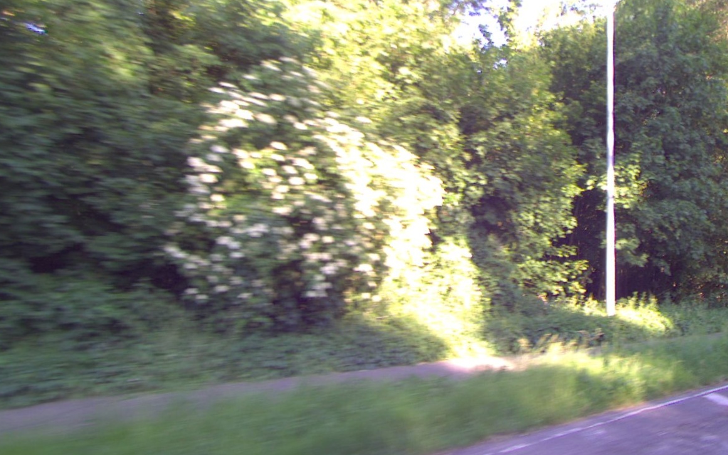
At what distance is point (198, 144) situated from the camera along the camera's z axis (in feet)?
30.2

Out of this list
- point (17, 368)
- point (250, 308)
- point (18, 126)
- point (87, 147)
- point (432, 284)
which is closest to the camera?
point (17, 368)

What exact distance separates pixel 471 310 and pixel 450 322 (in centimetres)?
224

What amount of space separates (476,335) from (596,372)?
3342 millimetres

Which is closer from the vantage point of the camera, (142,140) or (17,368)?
(17,368)

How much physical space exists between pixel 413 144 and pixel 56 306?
758cm

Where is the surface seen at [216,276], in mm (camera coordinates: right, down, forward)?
(-2012, 672, 8879)

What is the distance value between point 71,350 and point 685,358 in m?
8.30

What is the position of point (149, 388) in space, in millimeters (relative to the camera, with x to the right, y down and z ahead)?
(-2650, 1949, 8006)

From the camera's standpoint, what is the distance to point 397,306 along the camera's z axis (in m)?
12.2

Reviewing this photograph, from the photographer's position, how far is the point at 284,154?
9.64 m

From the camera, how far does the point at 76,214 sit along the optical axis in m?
9.23

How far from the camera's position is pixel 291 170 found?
972 cm

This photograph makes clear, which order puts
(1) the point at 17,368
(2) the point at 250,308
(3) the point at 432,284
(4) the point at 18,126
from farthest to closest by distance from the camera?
(3) the point at 432,284
(2) the point at 250,308
(4) the point at 18,126
(1) the point at 17,368

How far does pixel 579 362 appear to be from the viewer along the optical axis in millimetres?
7916

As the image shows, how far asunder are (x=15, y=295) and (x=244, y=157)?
3.23 meters

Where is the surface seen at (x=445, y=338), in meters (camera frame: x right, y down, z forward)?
(1.46, 1.89, 10.85)

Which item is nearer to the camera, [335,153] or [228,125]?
[228,125]

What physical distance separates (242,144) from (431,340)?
14.9 ft

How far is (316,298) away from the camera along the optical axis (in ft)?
33.1

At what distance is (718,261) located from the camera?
2043 centimetres

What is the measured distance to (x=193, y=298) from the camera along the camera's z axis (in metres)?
8.94
